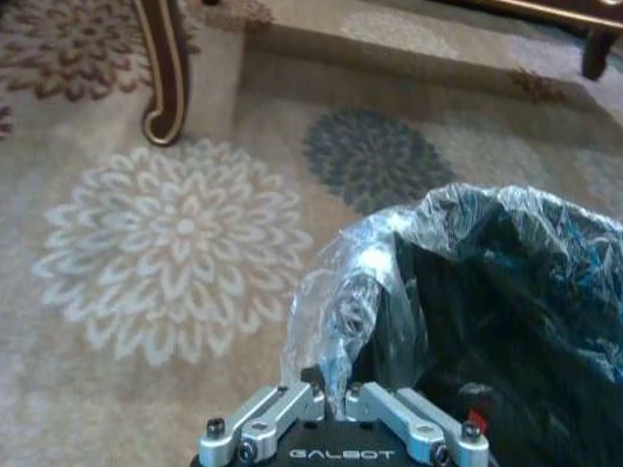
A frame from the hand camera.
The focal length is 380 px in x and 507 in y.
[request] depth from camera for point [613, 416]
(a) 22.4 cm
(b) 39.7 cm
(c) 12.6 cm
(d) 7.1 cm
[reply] (a) 22.4 cm
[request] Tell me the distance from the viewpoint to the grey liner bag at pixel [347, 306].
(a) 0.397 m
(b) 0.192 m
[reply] (b) 0.192 m
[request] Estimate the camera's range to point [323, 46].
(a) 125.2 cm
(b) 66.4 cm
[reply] (a) 125.2 cm
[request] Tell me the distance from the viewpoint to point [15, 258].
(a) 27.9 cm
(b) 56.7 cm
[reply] (b) 56.7 cm
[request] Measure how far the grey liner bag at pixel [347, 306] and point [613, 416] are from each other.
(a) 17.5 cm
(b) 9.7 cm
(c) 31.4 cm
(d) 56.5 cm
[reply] (a) 17.5 cm
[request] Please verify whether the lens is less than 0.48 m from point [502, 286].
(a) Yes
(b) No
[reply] (a) Yes
